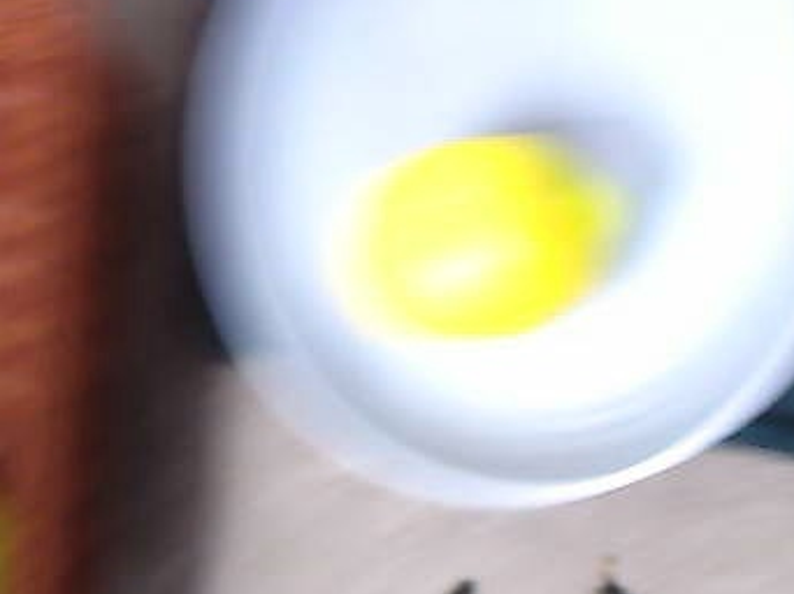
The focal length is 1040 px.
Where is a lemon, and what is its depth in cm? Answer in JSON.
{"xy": [484, 233], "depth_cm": 25.8}
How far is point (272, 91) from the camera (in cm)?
32.0
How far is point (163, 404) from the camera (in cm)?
37.3
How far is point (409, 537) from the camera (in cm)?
33.6
